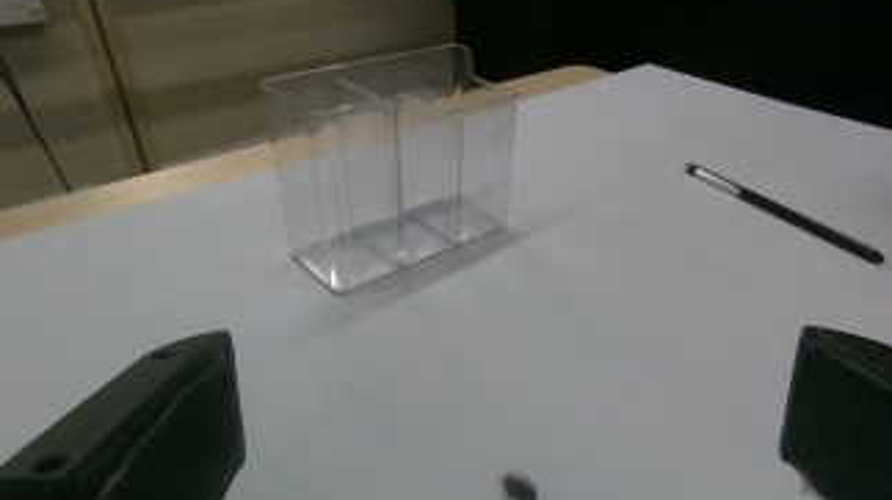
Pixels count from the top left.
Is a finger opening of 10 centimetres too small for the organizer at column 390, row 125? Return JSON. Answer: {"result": true}
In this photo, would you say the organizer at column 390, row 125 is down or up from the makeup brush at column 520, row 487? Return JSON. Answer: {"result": "up"}
